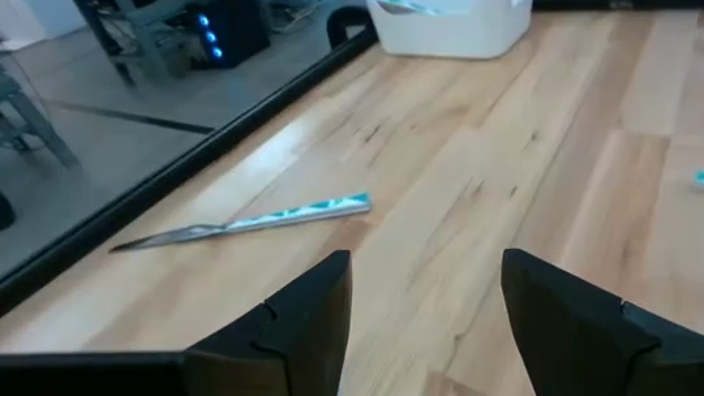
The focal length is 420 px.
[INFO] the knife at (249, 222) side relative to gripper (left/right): left
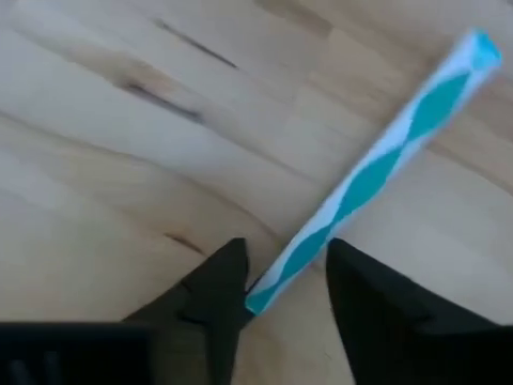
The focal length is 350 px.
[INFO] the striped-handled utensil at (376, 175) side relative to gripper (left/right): right
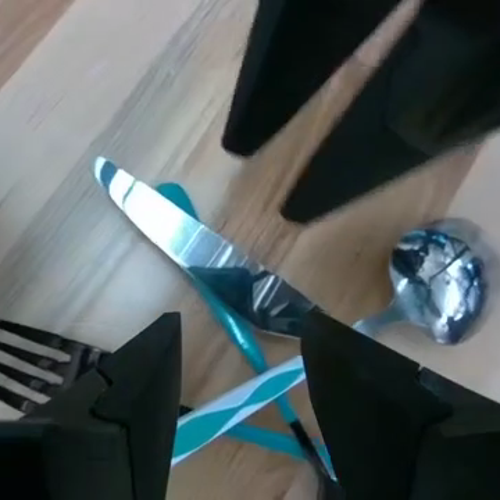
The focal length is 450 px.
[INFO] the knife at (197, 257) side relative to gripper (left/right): left
